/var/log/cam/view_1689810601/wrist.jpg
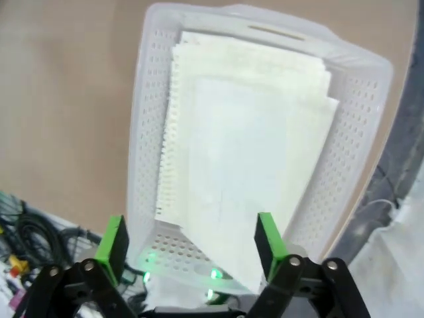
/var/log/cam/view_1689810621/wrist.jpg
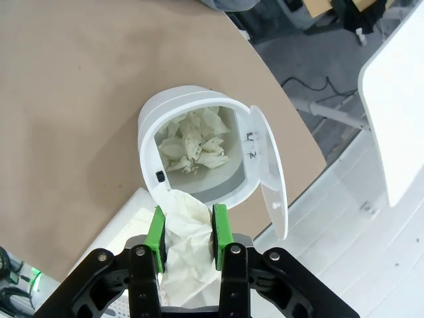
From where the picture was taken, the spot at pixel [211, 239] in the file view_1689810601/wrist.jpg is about 0.32 meters away.
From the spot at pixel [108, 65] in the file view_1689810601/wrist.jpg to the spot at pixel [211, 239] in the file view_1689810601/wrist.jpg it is 0.26 meters.
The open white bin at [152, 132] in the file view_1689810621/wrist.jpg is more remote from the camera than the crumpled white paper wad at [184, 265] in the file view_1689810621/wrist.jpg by 0.09 meters.
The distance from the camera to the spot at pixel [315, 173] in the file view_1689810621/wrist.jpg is 0.49 meters.
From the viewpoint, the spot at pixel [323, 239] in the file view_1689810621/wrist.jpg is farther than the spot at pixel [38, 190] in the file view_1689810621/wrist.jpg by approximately 1.04 meters.
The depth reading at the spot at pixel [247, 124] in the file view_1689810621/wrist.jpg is 0.25 meters.
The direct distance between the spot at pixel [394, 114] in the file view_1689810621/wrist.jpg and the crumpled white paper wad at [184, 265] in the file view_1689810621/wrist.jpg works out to 0.68 meters.
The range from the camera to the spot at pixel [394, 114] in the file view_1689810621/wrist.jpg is 0.52 meters.
